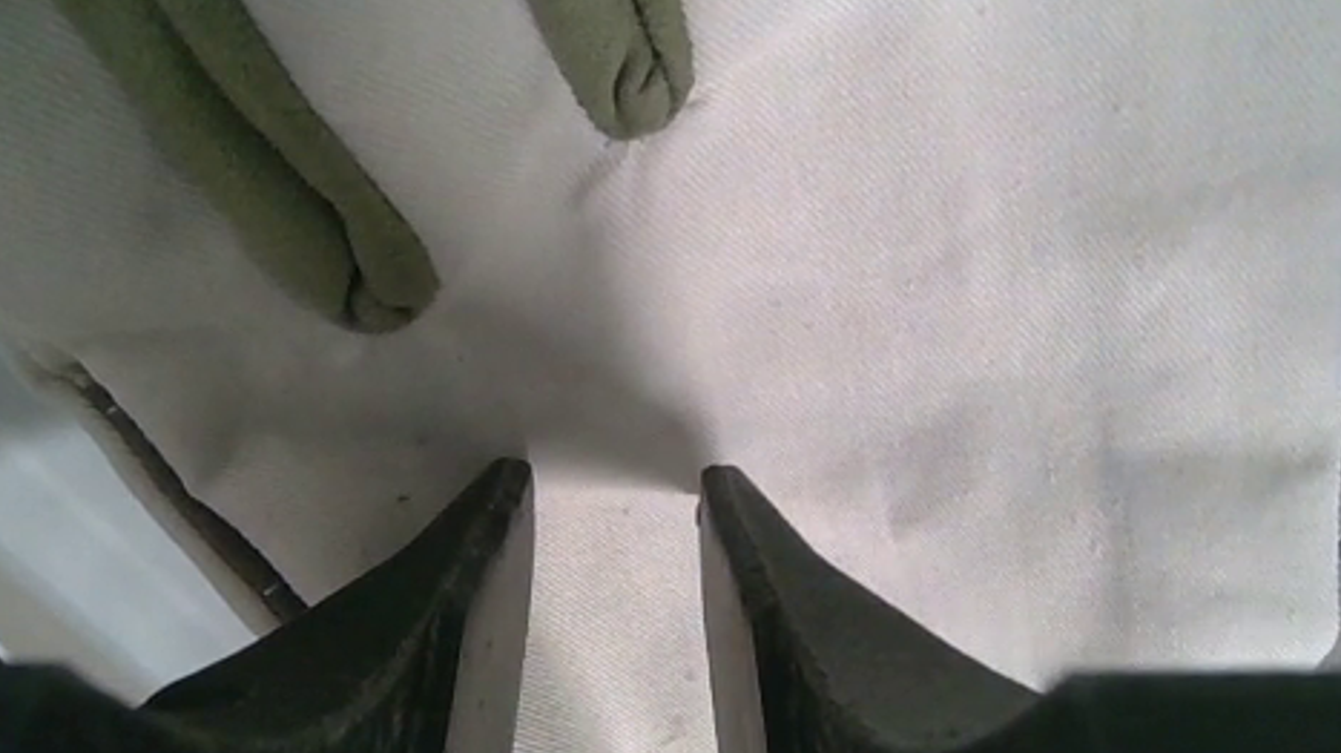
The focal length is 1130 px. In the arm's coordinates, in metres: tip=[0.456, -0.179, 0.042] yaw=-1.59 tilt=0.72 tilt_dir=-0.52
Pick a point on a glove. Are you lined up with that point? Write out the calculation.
Glove: pixel (957, 222)
Where the gripper would land if it went straight down: (612, 487)
Gap right in the picture ≈ 0.028 m
Gap up in the picture ≈ 0.038 m
Picture right, in the arm's axes = (cos(yaw), sin(yaw)) = (cos(-1.59), sin(-1.59)) = (-0.019, -1.000)
Picture up, in the arm's axes = (-sin(yaw), cos(yaw)) = (1.000, -0.019)
Move = gap right × picture right + gap up × picture up = 0.028 × (-0.019, -1.000) + 0.038 × (1.000, -0.019) = (0.037, -0.029) m
New position = tip + move = (0.456, -0.179) + (0.037, -0.029) = (0.493, -0.208) m
Distance to move = √(0.037² + (-0.029)²) = 0.047 m
Lined up (within 0.02 m)? 0.047 ≥ 0.02, so no
